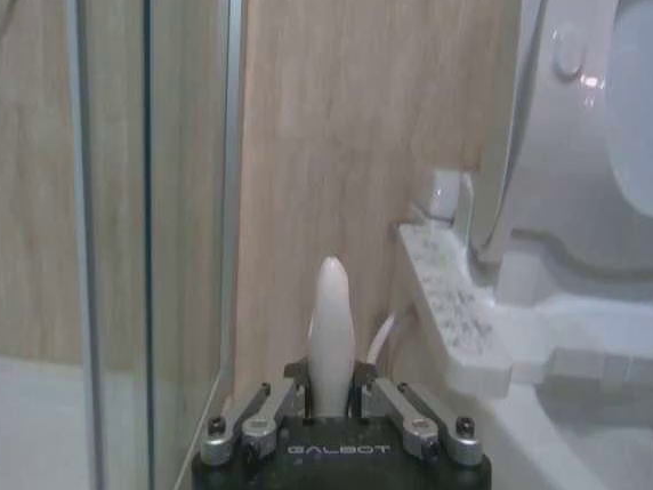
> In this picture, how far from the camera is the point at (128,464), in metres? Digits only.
0.46
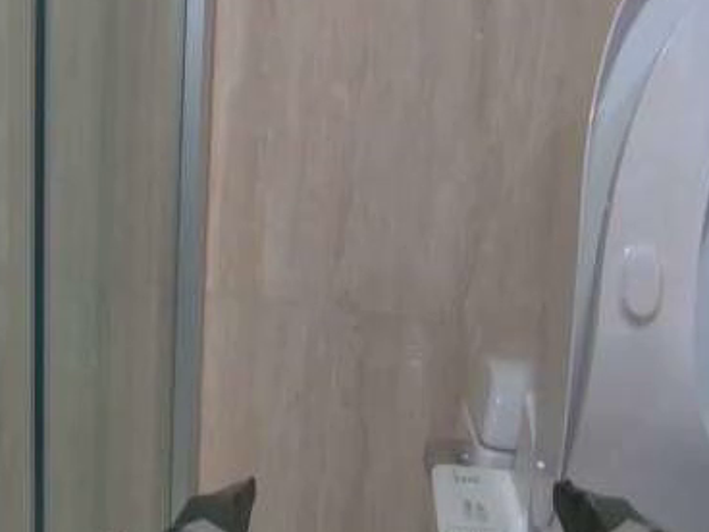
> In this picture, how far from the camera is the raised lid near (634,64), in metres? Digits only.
0.49
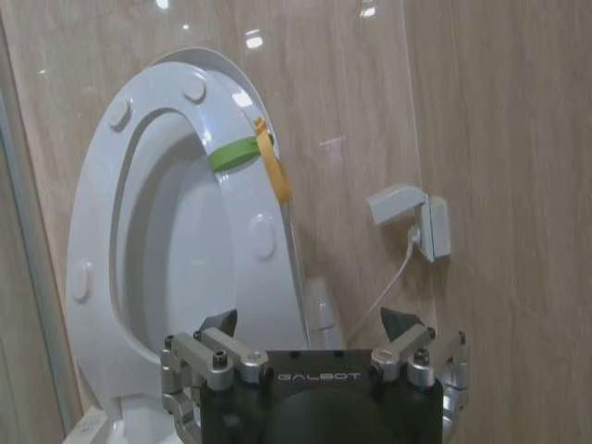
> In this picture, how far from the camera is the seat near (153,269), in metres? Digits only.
0.50
